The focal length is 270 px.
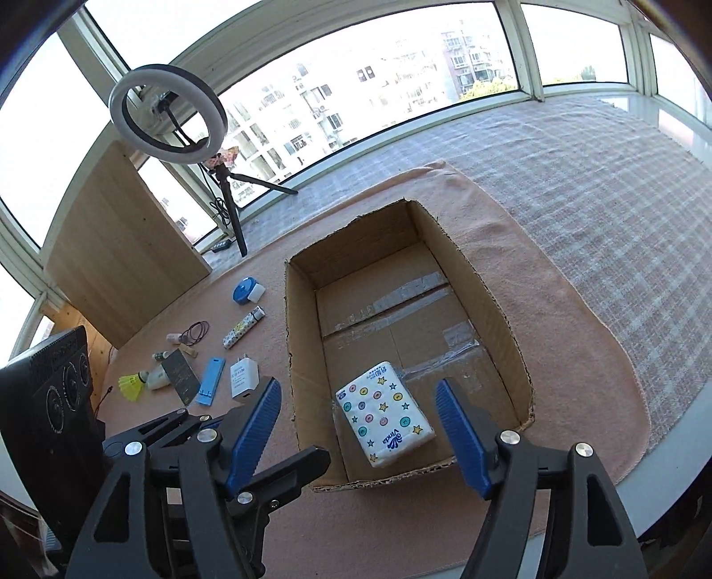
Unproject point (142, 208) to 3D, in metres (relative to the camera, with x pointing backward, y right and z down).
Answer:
(-0.433, -0.467, -0.220)

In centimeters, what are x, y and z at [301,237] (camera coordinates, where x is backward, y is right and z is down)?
(-46.2, -9.8, -12.6)

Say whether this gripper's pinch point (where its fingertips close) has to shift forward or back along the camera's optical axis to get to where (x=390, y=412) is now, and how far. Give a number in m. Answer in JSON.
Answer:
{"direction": "forward", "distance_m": 0.071}

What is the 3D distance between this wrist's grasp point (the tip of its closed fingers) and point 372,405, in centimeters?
9.0

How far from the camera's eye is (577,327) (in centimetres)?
19.5

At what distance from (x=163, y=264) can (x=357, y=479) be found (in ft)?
2.01

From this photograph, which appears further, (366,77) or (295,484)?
(366,77)

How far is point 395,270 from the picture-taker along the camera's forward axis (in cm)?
31.9

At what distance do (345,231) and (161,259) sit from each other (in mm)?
492

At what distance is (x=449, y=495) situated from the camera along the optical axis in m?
0.17

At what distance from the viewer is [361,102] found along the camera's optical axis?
504 millimetres

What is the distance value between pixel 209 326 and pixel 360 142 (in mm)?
525

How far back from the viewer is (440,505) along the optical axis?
172 mm

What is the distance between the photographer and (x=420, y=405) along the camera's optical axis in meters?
0.22

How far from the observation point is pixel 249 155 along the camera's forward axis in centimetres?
54.9

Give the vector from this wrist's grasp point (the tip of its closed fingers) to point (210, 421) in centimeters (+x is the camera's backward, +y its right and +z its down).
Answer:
(-1.5, -9.3, 3.4)

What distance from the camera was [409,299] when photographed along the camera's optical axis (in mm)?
289

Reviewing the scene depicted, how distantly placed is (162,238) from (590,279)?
744 millimetres

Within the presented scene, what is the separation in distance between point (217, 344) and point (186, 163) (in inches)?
14.09

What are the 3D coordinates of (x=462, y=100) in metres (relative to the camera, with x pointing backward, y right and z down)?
(-0.511, 0.268, -0.531)

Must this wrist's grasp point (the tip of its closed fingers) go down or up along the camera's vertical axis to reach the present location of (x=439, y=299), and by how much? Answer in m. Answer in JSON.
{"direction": "up", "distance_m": 0.046}

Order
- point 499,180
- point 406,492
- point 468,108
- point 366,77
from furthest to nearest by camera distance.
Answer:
point 468,108 > point 366,77 > point 499,180 > point 406,492

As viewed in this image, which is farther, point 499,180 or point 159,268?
point 159,268

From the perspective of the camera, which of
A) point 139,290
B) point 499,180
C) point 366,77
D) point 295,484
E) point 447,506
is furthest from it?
point 139,290

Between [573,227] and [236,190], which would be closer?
[573,227]

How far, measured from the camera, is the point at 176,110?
33.5cm

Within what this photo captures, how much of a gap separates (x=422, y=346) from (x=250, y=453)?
0.667 feet
